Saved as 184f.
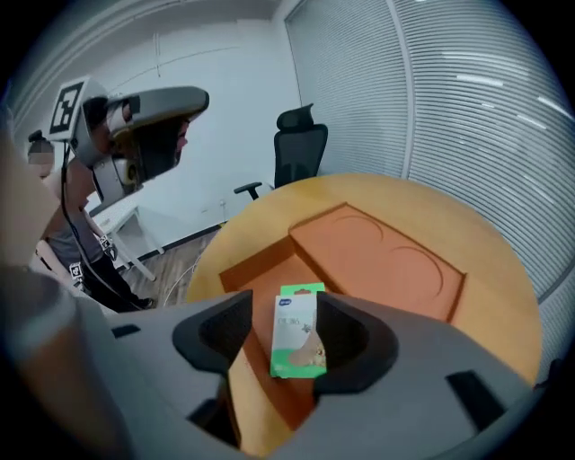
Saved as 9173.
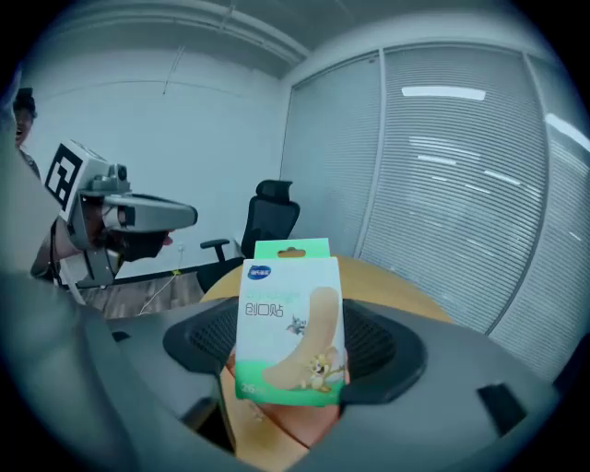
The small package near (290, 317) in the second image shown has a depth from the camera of 3.0 inches.
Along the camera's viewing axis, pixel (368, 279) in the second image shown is 24.8 inches out.
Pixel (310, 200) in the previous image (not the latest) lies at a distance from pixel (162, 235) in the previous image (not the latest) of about 83.9 inches.
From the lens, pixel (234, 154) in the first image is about 54.5 inches away.
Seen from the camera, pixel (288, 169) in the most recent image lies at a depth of 59.0 inches.
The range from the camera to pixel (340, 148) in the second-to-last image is 40.8 inches.
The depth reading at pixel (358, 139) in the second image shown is 34.1 inches.
